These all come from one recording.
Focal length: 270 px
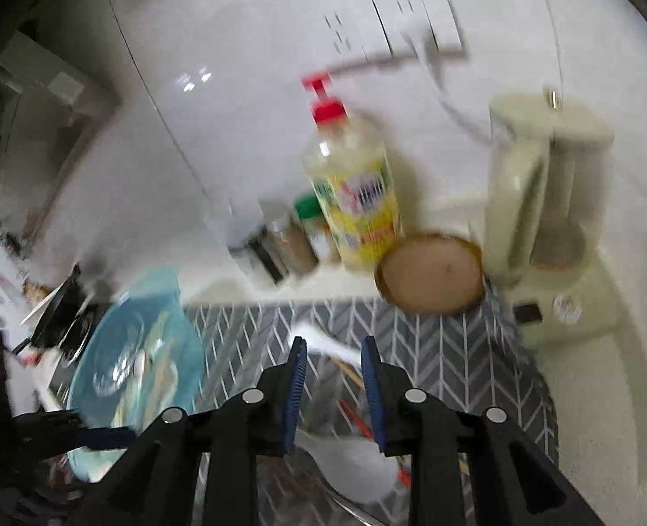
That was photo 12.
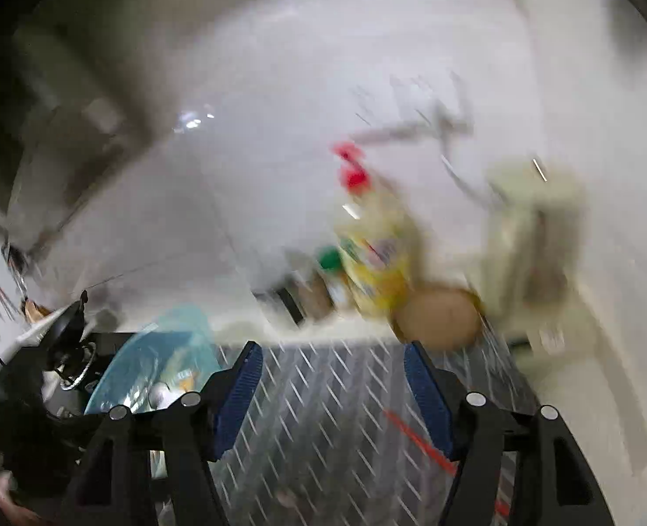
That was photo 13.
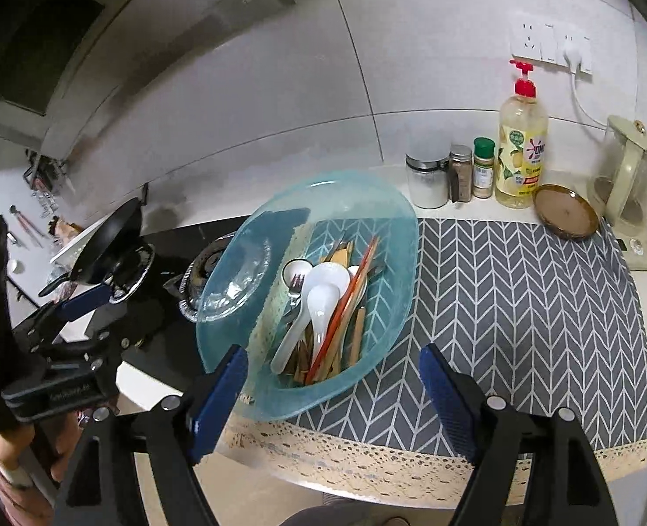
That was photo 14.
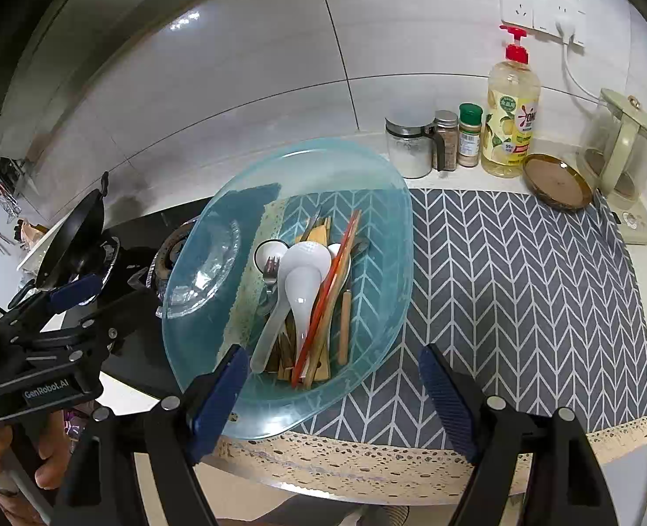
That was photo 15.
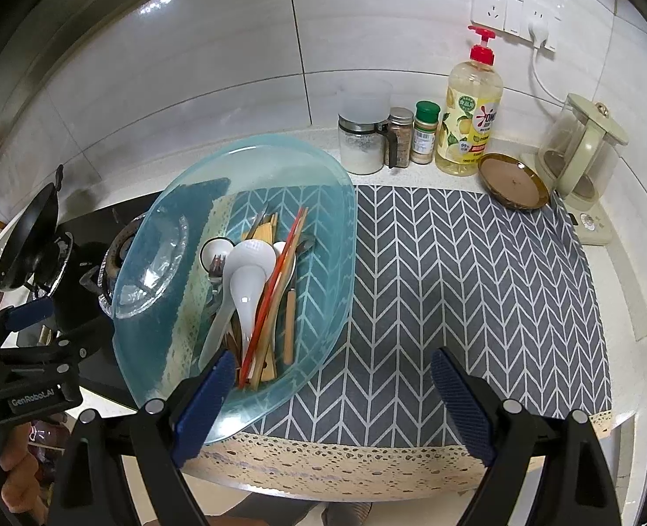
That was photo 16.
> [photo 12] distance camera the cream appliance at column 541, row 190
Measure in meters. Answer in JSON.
{"answer_m": 0.160}
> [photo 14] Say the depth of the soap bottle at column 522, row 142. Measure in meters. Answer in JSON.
{"answer_m": 0.303}
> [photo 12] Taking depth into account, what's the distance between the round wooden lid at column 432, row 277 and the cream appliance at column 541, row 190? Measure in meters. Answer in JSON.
{"answer_m": 0.188}
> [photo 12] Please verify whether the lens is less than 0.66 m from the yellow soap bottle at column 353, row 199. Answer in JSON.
{"answer": true}
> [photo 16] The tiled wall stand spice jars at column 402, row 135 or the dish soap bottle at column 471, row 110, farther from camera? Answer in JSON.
{"answer": "tiled wall stand spice jars"}
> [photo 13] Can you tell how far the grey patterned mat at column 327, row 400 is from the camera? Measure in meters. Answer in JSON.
{"answer_m": 0.329}
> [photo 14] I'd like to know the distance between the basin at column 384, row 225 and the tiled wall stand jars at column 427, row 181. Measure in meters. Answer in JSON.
{"answer_m": 0.110}
